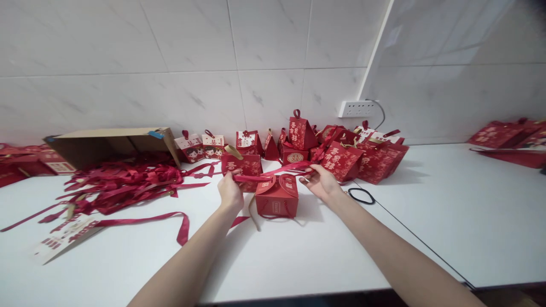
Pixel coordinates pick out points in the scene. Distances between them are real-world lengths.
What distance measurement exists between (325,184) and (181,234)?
33.2cm

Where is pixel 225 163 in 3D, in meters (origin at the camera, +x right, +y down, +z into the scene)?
(-0.121, 0.035, 0.374)

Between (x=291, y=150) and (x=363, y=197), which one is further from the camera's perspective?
(x=291, y=150)

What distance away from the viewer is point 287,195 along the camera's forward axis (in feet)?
0.92

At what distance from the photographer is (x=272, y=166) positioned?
566 mm

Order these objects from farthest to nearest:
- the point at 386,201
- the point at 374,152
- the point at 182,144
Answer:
the point at 182,144 > the point at 374,152 > the point at 386,201

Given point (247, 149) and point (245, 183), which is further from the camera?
point (247, 149)

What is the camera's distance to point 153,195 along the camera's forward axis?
0.39 meters

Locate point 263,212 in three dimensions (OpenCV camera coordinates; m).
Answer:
(-0.010, 0.174, 0.301)

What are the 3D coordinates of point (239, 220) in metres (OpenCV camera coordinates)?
(-0.069, 0.203, 0.313)

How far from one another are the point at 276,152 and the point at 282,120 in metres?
0.19

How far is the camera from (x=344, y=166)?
0.41 metres

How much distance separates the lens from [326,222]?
299mm

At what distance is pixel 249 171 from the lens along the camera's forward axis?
0.38 m

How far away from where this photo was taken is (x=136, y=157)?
1.832 feet

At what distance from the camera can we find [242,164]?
373mm

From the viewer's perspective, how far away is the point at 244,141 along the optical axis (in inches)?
23.26

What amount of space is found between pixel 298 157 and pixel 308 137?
10.4 cm

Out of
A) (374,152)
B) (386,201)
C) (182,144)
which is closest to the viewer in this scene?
(386,201)

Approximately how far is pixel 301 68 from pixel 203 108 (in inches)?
16.93

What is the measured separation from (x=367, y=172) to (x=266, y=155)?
37.0cm

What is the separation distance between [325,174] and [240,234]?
24.2cm

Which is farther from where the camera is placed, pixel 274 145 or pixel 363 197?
pixel 274 145
